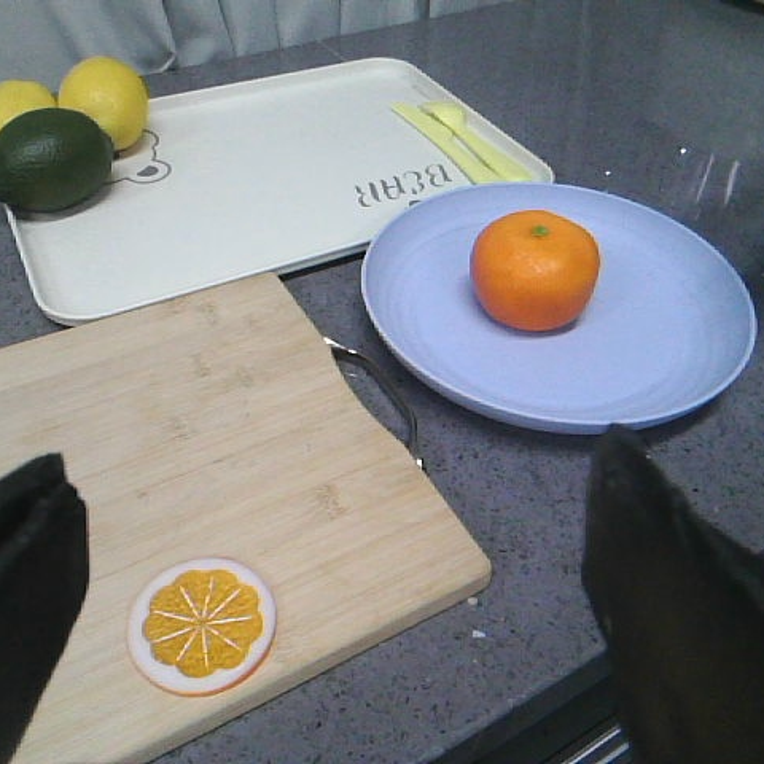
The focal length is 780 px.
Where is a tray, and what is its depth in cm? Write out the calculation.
Location: (277, 174)
Edges: (14, 236), (486, 120)
Size in the image = √((486 - 14)² + (236 - 120)²) = 486 px
Real size ≈ 37.7 cm
Distance = focal length × real size / size in the image = 780 × 37.7 / 486 = 60.5 cm
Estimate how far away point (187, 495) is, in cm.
36.5
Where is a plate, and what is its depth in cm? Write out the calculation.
Location: (662, 338)
Edges: (361, 275), (753, 341)
Size in the image = √((753 - 361)² + (341 - 275)²) = 398 px
Real size ≈ 21.9 cm
Distance = focal length × real size / size in the image = 780 × 21.9 / 398 = 42.9 cm
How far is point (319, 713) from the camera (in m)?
0.306
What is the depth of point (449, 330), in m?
0.469
